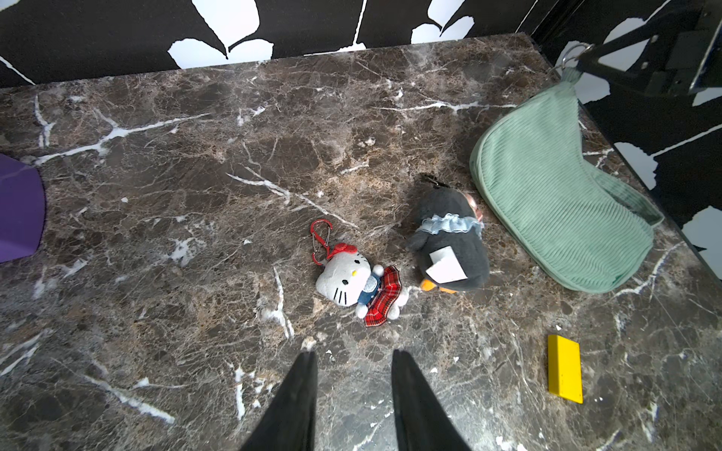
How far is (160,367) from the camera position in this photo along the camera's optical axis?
229 millimetres

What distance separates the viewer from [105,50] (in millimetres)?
313

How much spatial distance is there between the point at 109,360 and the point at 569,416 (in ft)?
1.545

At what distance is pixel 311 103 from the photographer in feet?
1.219

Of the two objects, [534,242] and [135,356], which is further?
[534,242]

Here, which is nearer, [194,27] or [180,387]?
[180,387]

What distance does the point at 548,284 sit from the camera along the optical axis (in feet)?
1.112

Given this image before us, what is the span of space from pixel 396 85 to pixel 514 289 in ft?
1.107

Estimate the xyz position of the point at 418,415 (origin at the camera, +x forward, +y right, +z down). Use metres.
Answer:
(0.061, 0.015, 0.044)

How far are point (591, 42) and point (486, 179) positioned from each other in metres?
0.469

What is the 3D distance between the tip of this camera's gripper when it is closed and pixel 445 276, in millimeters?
201

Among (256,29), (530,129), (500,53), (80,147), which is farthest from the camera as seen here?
(500,53)

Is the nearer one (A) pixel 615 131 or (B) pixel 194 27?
(B) pixel 194 27

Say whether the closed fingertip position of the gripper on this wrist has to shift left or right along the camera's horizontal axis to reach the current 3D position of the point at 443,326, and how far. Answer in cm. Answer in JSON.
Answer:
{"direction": "right", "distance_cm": 10.3}

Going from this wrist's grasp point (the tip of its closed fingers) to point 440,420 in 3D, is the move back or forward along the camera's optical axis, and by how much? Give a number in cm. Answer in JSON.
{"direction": "back", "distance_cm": 3.6}

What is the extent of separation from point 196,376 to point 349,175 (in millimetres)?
259

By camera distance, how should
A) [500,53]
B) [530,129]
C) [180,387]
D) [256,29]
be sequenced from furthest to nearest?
[500,53]
[530,129]
[256,29]
[180,387]

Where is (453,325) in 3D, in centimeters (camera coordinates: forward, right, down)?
(29.5, 11.5, 11.7)

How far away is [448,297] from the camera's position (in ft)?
1.003

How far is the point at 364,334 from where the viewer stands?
27.3 centimetres

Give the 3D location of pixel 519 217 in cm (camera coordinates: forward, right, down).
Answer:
(36.1, 23.6, -0.2)

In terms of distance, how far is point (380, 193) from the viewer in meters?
0.340

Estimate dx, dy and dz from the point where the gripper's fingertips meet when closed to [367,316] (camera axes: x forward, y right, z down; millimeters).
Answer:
(170, 13, 46)

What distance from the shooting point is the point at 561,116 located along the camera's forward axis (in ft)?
1.307

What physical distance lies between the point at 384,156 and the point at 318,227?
13.9cm

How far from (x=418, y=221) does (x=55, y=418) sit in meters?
0.381

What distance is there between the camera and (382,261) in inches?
12.07
